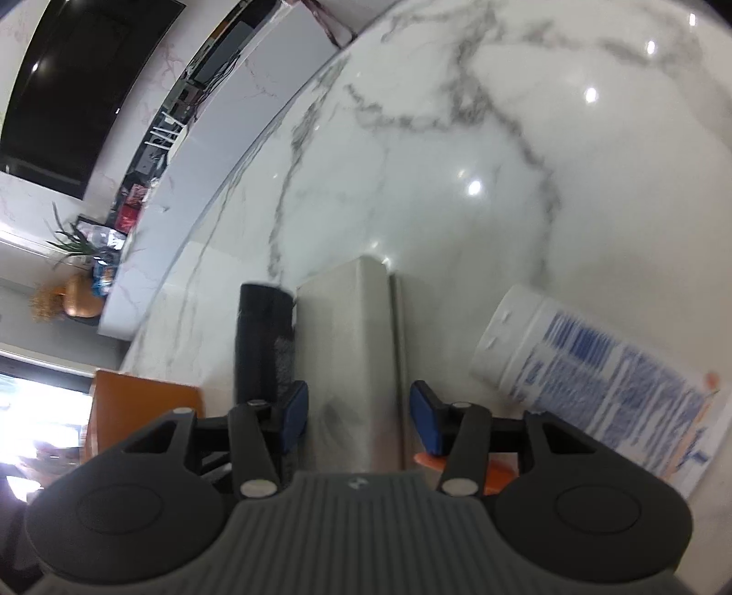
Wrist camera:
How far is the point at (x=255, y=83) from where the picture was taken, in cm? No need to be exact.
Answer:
The point at (x=255, y=83) lies at roughly 121 cm from the camera.
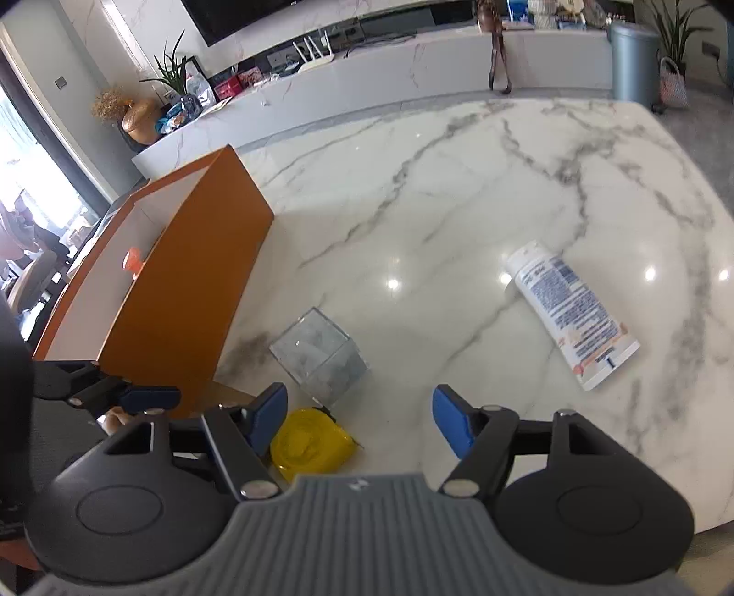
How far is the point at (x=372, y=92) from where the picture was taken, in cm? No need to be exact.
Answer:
The point at (x=372, y=92) lies at roughly 148 cm from the camera.
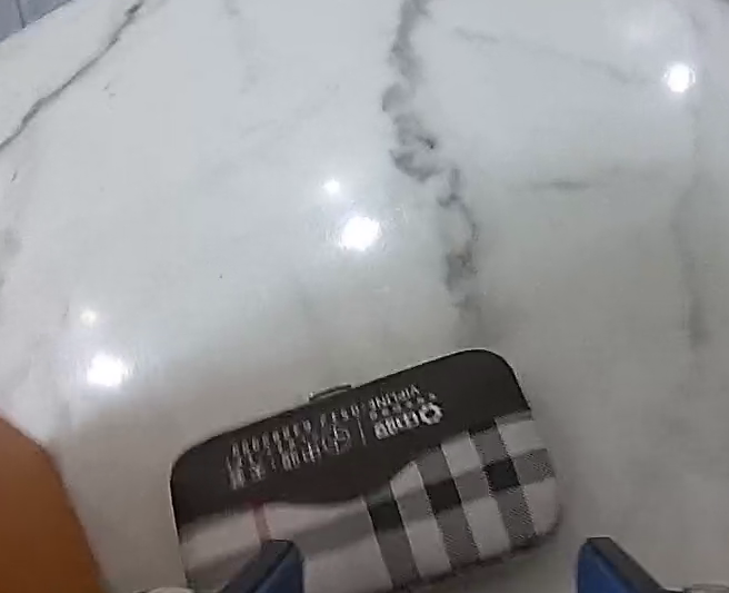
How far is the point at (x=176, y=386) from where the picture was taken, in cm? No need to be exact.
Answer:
The point at (x=176, y=386) lies at roughly 27 cm from the camera.
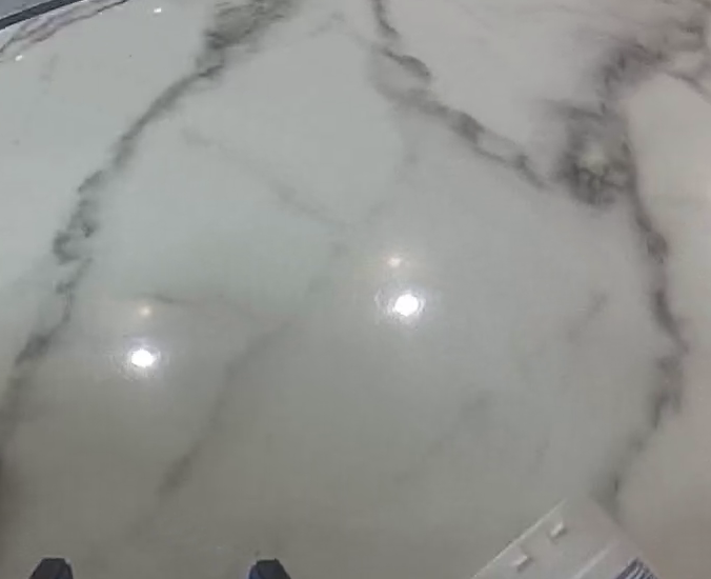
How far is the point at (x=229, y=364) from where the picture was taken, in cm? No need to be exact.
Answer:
The point at (x=229, y=364) lies at roughly 24 cm from the camera.
